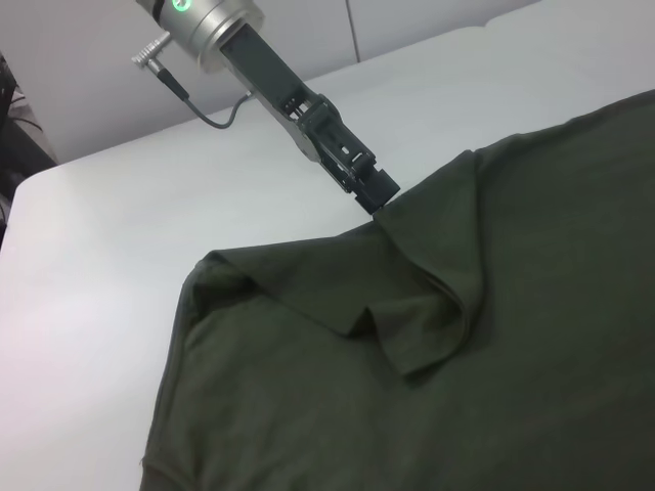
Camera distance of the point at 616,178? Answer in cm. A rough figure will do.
about 45cm
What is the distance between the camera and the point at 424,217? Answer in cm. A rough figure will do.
about 43cm
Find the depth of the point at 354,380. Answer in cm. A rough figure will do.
about 35cm
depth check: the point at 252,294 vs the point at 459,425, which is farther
the point at 252,294
